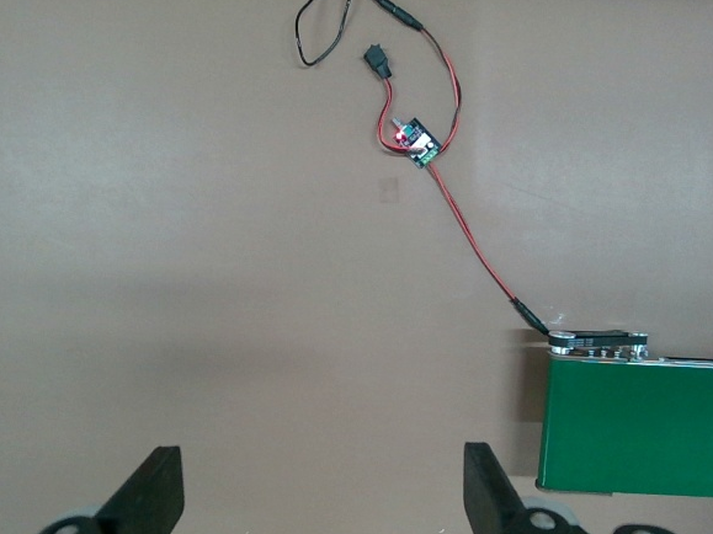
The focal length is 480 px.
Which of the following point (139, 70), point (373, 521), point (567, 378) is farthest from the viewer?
point (373, 521)

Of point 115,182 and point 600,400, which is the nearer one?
point 600,400

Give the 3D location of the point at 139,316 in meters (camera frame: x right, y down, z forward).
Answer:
(-0.266, 0.061, 0.583)

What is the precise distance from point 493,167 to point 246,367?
1.256 ft

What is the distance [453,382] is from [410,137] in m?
0.300

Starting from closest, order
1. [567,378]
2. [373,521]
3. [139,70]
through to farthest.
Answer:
[567,378], [139,70], [373,521]

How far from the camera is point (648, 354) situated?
579 millimetres

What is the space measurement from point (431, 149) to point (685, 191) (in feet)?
1.006

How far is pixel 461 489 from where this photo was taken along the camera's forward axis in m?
0.600

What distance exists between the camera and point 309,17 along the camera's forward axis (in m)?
0.550

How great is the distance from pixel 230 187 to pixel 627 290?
0.493 metres

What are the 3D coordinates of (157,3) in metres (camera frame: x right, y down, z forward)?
(-0.230, -0.305, 0.550)

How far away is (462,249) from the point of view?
0.572 metres

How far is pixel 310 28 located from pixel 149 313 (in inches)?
15.31

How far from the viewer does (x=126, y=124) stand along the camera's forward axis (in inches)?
22.14

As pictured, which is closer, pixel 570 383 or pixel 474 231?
pixel 570 383

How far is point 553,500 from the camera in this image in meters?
0.601

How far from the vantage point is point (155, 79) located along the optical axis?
0.558 m

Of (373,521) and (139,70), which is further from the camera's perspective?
(373,521)

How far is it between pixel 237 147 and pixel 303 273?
0.169m

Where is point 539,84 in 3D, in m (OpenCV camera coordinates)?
(0.213, -0.212, 0.554)

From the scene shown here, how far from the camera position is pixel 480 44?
0.551m

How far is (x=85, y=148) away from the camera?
22.25 inches
